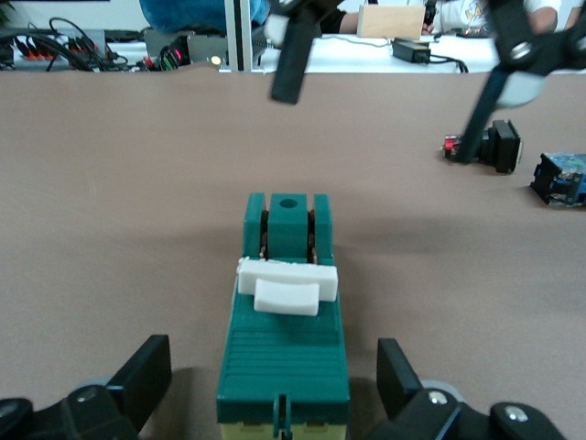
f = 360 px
- Quick one: depth of pixel (276,344)?
- 12.6cm.
- distance from camera to the cream-white toggle seen at (287,289)?
- 12.9cm.
- How do pixel (474,385) and pixel (4,126) compare, which is closer to the camera?
- Pixel (474,385).
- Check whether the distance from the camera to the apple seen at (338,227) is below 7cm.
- Can't see any apple.
